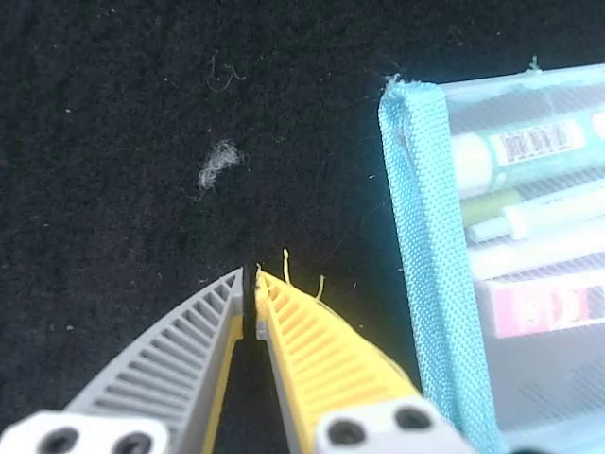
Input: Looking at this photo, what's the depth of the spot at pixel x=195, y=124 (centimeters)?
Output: around 14.0 centimeters
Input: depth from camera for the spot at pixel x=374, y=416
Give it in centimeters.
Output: around 7.6 centimeters
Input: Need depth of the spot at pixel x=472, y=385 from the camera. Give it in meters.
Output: around 0.125 meters
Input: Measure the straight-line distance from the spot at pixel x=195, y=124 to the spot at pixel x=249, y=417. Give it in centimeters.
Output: around 9.4 centimeters
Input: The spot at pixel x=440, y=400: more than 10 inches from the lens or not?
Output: no
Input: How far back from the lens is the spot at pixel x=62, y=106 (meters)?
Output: around 0.136 meters
